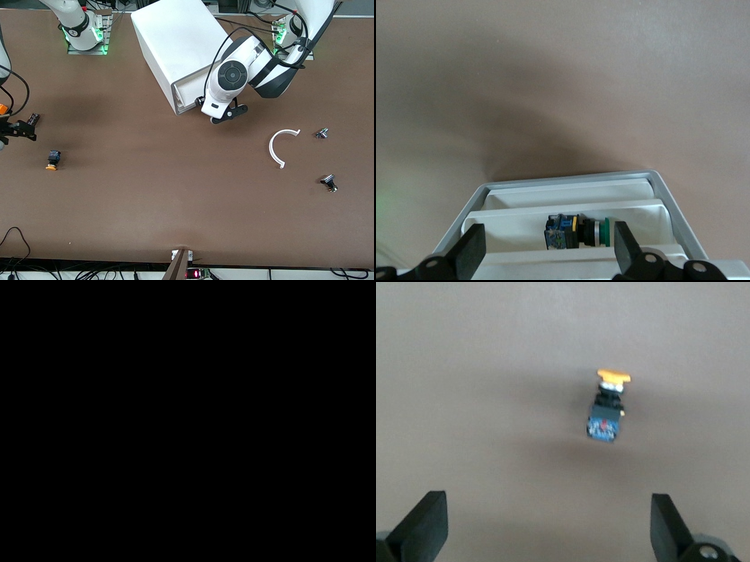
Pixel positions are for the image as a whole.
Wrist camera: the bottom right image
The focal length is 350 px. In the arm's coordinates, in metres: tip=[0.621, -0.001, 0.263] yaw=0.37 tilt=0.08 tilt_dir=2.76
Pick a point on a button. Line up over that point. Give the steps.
Button: pixel (607, 407)
Where the gripper would land: (577, 410)
Gap right in the image ≈ 0.036 m
Gap up in the image ≈ 0.009 m
Image right, in the arm's axes = (cos(yaw), sin(yaw)) = (cos(0.37), sin(0.37)) = (0.932, 0.362)
Image up, in the arm's axes = (-sin(yaw), cos(yaw)) = (-0.362, 0.932)
Move = gap right × image right + gap up × image up = 0.036 × (0.932, 0.362) + 0.009 × (-0.362, 0.932) = (0.030, 0.021) m
Target = tip + move = (0.621, -0.001) + (0.030, 0.021) = (0.651, 0.020) m
Length of the move = √(0.030² + 0.021²) = 0.037 m
Lined up before moving (within 0.02 m)? 0.037 ≥ 0.02, so no
